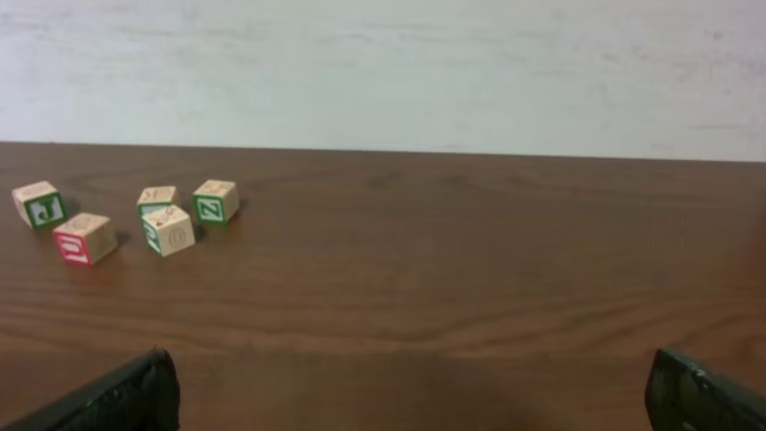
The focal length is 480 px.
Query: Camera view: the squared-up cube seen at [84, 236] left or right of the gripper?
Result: left
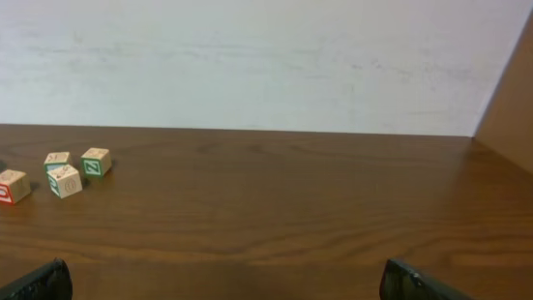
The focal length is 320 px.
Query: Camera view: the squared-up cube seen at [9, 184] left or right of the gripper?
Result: left
